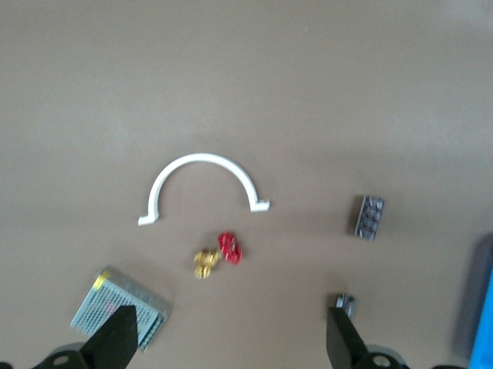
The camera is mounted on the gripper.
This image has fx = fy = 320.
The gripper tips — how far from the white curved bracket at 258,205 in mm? 318 mm
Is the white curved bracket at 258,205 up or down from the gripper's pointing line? up
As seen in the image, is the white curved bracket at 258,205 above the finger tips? yes
